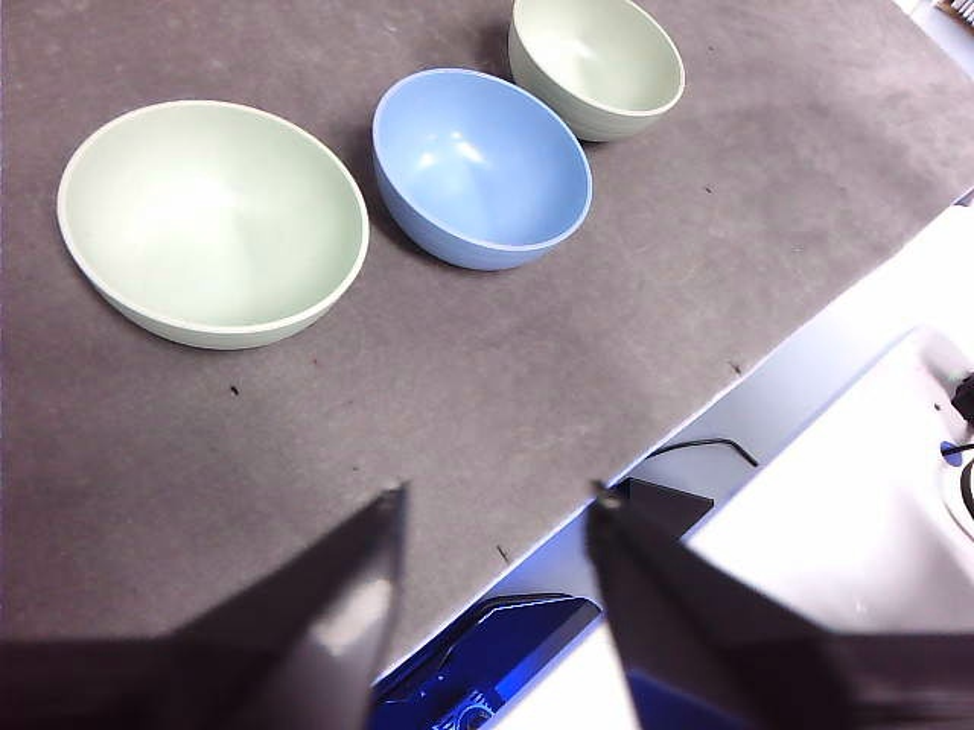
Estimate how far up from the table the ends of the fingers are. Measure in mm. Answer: 221
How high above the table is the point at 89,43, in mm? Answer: 0
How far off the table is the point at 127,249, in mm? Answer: 17
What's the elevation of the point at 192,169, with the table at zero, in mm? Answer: 28
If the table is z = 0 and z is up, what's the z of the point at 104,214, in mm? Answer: 34
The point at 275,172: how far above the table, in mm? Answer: 33
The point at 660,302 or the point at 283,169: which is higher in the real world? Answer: point at 283,169
